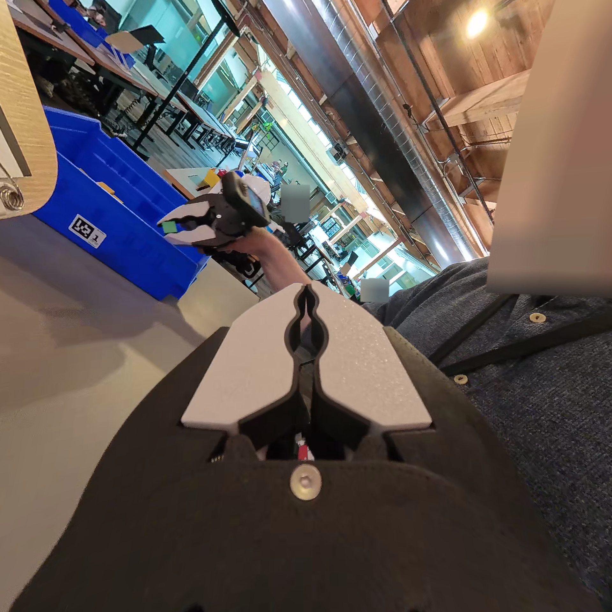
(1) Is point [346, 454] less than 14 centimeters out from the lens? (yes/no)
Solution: No
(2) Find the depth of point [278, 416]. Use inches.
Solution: 2.7
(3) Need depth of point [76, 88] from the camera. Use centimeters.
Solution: 279.9
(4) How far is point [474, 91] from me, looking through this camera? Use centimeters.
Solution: 286.4
